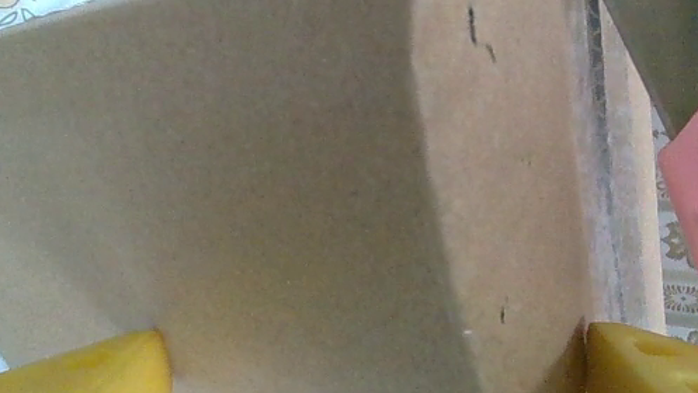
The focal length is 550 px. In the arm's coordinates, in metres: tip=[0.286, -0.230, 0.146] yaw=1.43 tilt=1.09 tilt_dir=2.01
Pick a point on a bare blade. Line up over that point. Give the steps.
Bare blade: at (680, 14)
Spot straight below the gripper: (369, 355)
Error right in the image ≈ 0.018 m
Error up in the image ≈ 0.056 m
Image right, in the arm's axes = (cos(yaw), sin(yaw)) = (cos(1.43), sin(1.43)) = (0.140, 0.990)
Image up, in the arm's axes = (-sin(yaw), cos(yaw)) = (-0.990, 0.140)
Move = error right * image right + error up * image up = 0.018 * (0.140, 0.990) + 0.056 * (-0.990, 0.140) = (-0.053, 0.026) m
New position = tip + move = (0.286, -0.230) + (-0.053, 0.026) = (0.233, -0.204) m
Length of the move = sqrt((-0.053)^2 + 0.026^2) = 0.059 m
Lined up before the move (within 0.02 m)? 0.059 >= 0.02, so no
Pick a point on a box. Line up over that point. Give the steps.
Box: at (343, 157)
Spot straight below the gripper: (369, 355)
Error right in the image ≈ -0.035 m
Error up in the image ≈ 0.032 m
Image right, in the arm's axes = (cos(yaw), sin(yaw)) = (cos(1.43), sin(1.43)) = (0.140, 0.990)
Image up, in the arm's axes = (-sin(yaw), cos(yaw)) = (-0.990, 0.140)
Move = error right * image right + error up * image up = -0.035 * (0.140, 0.990) + 0.032 * (-0.990, 0.140) = (-0.037, -0.030) m
New position = tip + move = (0.286, -0.230) + (-0.037, -0.030) = (0.249, -0.260) m
Length of the move = sqrt((-0.037)^2 + (-0.030)^2) = 0.048 m
Lined up before the move (within 0.02 m)? 0.048 >= 0.02, so no
